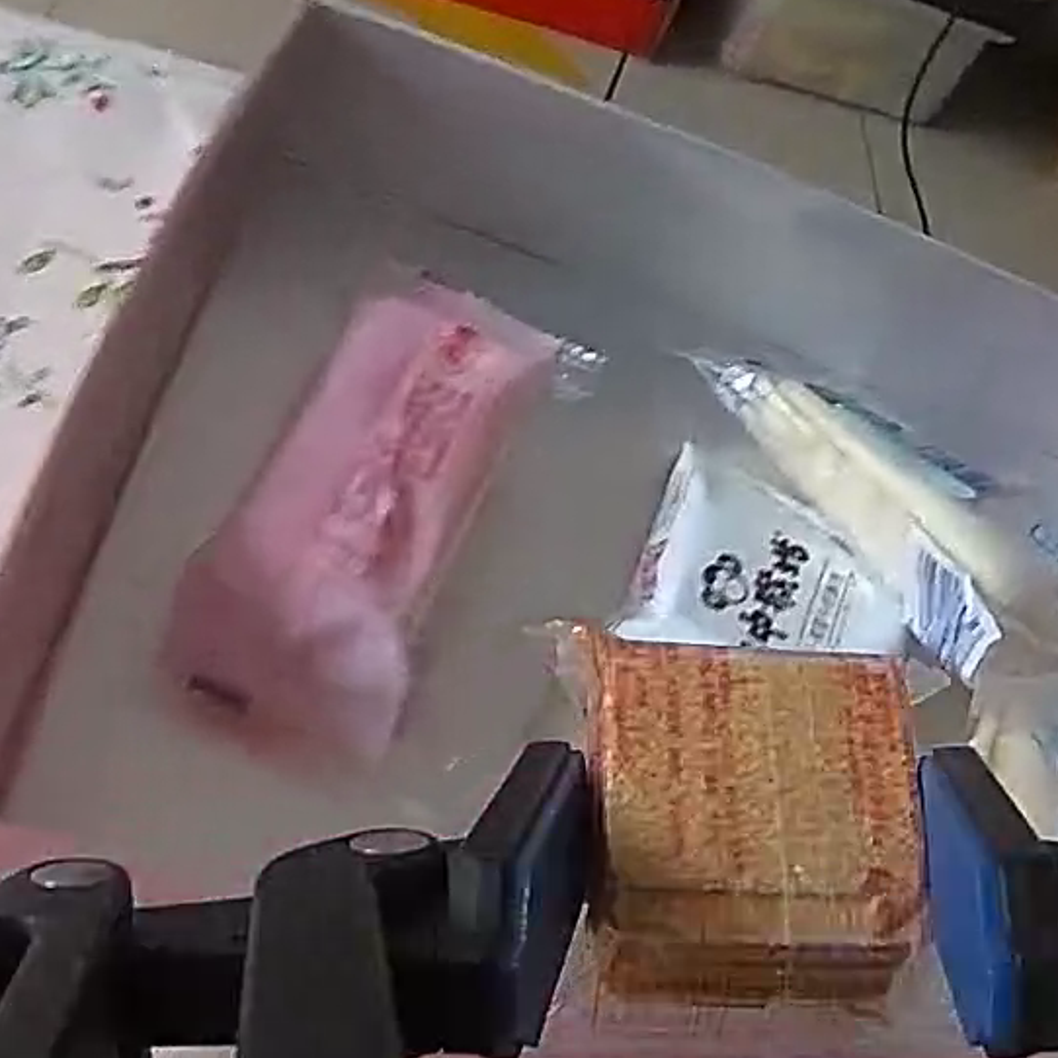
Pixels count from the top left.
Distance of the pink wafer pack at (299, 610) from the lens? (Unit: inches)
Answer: about 8.2 inches
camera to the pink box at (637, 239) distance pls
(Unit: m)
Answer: about 0.322 metres
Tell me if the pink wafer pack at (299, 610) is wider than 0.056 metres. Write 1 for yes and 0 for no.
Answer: 0
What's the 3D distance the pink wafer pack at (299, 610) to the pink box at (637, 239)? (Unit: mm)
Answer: about 140 millimetres
